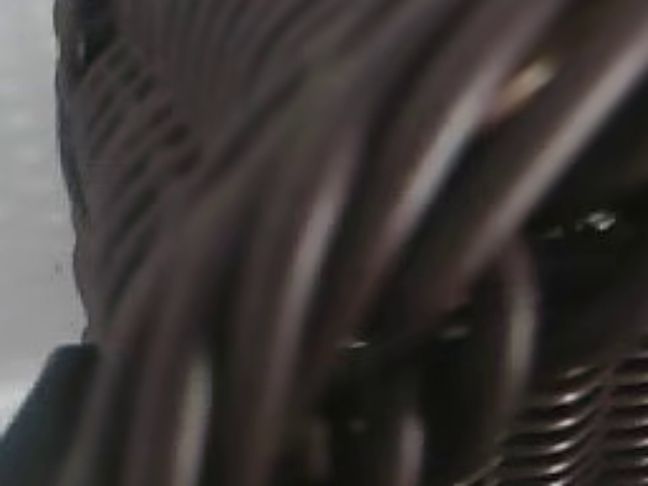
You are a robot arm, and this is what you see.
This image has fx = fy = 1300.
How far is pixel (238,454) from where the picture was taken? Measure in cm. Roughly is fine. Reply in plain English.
Pixel (238,454) lies at roughly 8 cm from the camera.
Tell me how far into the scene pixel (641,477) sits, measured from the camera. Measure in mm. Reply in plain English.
From where the picture was taken, pixel (641,477) is about 253 mm away.
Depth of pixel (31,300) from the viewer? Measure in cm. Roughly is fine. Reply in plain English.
Looking through the camera, pixel (31,300) is about 24 cm away.
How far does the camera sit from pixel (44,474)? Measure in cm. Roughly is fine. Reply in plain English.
The range from the camera to pixel (44,474) is 9 cm.
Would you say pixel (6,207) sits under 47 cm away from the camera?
Yes
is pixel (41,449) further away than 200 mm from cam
No
